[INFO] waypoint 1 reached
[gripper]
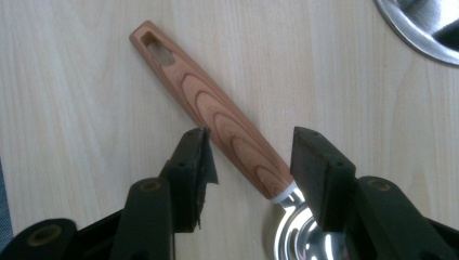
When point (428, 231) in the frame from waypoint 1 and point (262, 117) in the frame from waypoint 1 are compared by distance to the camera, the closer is point (428, 231) in the frame from waypoint 1.
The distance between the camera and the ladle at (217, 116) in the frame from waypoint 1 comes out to 5.1 inches.
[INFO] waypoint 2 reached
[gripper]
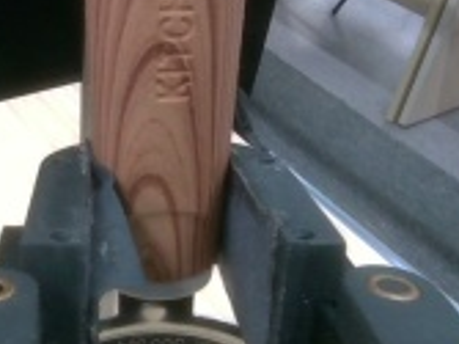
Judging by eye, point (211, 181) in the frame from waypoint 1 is 5.6 inches from the camera.
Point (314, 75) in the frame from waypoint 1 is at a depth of 5.7 inches.
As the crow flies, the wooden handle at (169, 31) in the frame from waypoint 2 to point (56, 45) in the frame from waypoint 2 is 25.5 inches.
